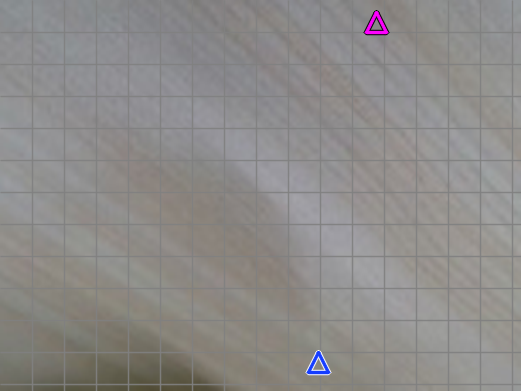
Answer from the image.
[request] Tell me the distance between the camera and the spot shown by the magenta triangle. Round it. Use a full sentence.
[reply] The spot shown by the magenta triangle sits 12 centimetres from the camera.
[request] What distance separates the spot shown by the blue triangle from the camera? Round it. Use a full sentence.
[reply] In this image, the depth of the spot shown by the blue triangle is roughly 16 centimetres.
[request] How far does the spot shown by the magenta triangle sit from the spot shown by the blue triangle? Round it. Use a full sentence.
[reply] The vector from the spot shown by the blue triangle to the spot shown by the magenta triangle has a length of 8 centimetres.
